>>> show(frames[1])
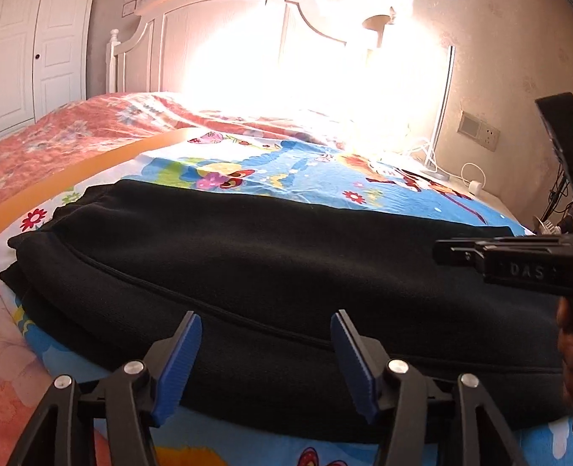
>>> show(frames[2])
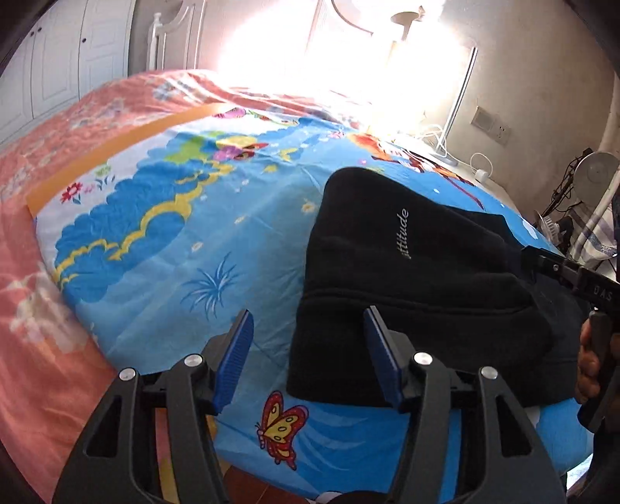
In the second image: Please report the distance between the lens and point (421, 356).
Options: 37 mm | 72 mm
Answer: 72 mm
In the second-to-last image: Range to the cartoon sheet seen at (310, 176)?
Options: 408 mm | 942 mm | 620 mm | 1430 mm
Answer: 408 mm
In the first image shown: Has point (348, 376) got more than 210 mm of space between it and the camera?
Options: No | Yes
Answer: No
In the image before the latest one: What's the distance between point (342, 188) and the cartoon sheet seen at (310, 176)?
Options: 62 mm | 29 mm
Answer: 62 mm
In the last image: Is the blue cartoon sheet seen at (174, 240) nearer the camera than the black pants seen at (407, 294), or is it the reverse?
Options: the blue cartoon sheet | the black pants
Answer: the black pants
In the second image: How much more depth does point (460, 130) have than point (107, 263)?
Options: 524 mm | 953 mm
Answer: 524 mm
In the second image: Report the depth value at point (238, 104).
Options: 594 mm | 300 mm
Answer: 594 mm
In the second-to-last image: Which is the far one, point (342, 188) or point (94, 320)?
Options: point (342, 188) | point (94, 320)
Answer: point (342, 188)
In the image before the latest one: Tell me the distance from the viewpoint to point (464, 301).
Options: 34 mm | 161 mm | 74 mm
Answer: 161 mm
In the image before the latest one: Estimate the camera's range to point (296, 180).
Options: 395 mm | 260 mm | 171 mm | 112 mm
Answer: 395 mm
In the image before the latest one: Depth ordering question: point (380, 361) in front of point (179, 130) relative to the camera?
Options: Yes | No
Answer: Yes
